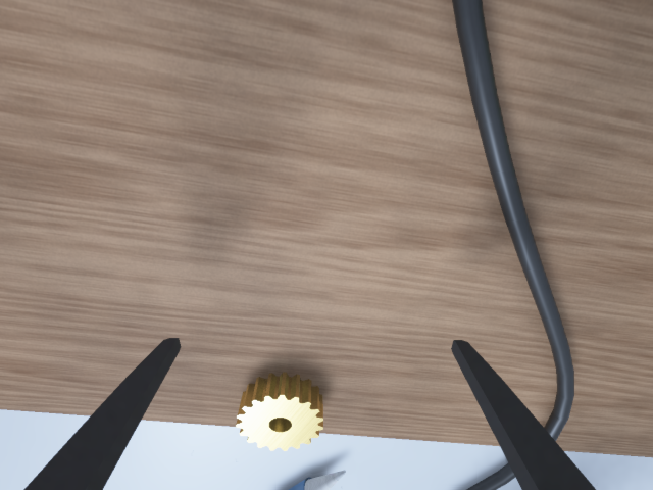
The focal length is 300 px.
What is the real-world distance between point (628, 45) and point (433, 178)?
58 millimetres

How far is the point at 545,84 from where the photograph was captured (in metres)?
0.082

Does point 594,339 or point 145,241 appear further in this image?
point 594,339

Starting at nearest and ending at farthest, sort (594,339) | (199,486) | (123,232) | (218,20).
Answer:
1. (218,20)
2. (123,232)
3. (594,339)
4. (199,486)

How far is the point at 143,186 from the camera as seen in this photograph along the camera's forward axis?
0.090 meters

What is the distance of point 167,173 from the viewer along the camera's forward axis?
8.9 centimetres

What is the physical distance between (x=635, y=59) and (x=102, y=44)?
0.451 feet

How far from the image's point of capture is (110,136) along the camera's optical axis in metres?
0.084

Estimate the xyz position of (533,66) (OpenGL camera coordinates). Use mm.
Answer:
(55, 47, -80)

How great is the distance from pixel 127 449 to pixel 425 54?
20.4cm

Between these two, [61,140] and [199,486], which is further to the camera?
[199,486]

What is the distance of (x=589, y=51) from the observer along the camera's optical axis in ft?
0.260

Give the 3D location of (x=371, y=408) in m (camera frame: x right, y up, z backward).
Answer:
(0.021, -0.075, -0.138)

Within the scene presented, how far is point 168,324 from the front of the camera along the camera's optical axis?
0.370 ft

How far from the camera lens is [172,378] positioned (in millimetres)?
125

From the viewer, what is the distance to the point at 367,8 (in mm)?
73

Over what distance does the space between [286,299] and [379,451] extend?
0.348ft
